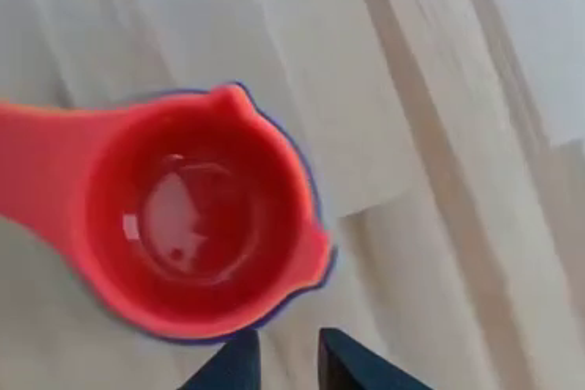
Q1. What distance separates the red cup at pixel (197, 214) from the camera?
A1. around 8.3 inches

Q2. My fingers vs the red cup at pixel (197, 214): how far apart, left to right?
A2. 1.2 inches to the left

